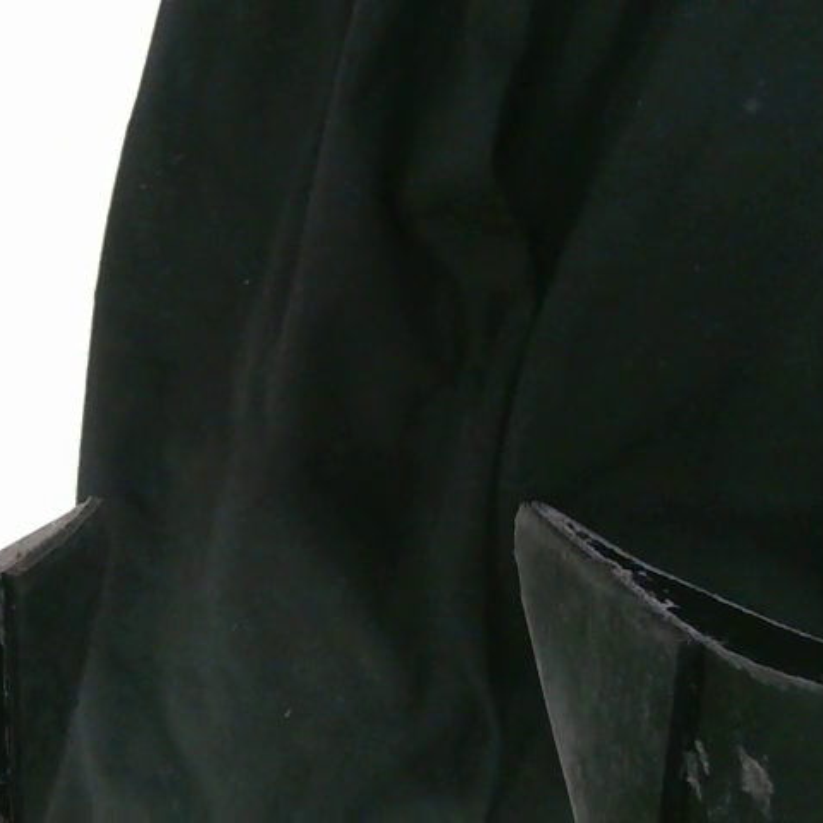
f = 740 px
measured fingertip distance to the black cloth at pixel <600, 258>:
81 millimetres
